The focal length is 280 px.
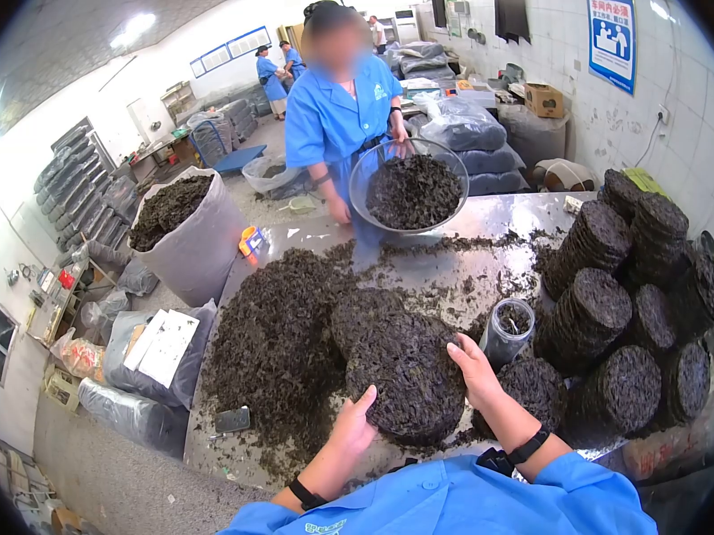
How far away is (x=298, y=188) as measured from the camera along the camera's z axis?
2580mm

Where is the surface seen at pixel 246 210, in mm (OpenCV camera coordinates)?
(-1168, -603, 2703)

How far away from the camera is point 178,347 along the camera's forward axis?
849mm

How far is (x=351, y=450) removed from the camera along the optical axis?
353 mm

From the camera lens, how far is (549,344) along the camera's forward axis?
59.5 cm

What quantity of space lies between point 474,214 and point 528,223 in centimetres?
25.6

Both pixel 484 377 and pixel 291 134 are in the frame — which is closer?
pixel 484 377

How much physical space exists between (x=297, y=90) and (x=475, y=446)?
1258mm

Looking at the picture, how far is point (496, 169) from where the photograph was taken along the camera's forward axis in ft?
5.238

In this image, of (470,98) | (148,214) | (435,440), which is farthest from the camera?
(470,98)

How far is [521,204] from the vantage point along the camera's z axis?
3.567 ft

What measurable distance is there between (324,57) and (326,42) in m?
0.056

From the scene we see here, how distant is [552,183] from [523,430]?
5.395 feet

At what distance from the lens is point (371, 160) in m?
1.057

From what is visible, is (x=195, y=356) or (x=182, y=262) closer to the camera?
(x=195, y=356)

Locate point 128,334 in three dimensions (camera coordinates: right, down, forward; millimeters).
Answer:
(-1106, 326, 952)

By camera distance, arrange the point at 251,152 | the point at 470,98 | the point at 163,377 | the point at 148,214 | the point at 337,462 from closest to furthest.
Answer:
the point at 337,462 < the point at 163,377 < the point at 148,214 < the point at 470,98 < the point at 251,152

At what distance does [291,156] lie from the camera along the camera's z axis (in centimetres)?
95.4

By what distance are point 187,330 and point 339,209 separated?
798mm

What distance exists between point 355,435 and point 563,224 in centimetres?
116.9

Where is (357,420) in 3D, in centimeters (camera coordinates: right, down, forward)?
(0.1, 23.6, 37.6)

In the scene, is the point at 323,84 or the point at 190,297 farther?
the point at 190,297

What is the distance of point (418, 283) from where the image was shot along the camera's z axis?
948 millimetres
